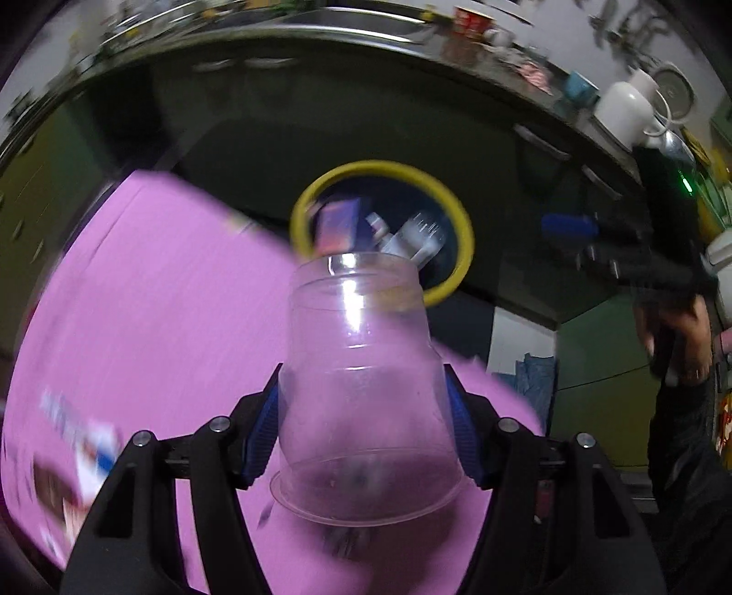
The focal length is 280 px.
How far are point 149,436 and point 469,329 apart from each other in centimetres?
110.9

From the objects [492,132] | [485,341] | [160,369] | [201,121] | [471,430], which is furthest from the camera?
[485,341]

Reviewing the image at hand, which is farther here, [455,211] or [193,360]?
[455,211]

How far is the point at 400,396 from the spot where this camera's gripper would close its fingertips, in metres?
0.042

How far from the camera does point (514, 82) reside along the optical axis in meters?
0.400

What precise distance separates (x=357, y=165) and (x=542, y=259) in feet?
2.340

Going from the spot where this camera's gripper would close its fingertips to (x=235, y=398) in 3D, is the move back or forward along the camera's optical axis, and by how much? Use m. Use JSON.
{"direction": "forward", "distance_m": 0.070}

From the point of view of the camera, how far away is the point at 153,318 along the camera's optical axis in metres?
0.211

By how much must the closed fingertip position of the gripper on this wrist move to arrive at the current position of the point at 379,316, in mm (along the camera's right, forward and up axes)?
(6, -25, 29)

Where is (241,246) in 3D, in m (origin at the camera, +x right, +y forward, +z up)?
(-0.118, 0.252, 0.052)

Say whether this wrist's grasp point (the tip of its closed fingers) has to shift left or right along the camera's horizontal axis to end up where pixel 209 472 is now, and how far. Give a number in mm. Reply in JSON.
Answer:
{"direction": "left", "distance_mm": 38}

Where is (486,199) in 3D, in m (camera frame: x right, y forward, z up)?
(0.329, 0.671, 0.271)

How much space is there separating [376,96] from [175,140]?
0.797 m

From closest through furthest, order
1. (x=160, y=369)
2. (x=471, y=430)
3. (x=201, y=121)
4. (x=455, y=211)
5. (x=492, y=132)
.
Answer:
(x=471, y=430)
(x=160, y=369)
(x=455, y=211)
(x=492, y=132)
(x=201, y=121)

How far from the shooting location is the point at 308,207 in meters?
0.338

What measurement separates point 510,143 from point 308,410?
653mm

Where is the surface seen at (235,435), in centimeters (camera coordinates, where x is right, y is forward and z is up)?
(-3.9, 7.3, -4.1)

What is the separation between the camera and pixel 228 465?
61 millimetres

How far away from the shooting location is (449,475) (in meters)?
0.085

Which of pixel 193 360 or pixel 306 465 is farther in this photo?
pixel 193 360

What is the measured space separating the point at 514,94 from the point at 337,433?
24.29 inches

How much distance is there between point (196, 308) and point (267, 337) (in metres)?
0.075

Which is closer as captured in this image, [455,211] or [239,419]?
[239,419]

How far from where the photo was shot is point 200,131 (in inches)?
27.84

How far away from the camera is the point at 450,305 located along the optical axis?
1.084 m

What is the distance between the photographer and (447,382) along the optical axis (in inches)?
4.15

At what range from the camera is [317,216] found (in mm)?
373
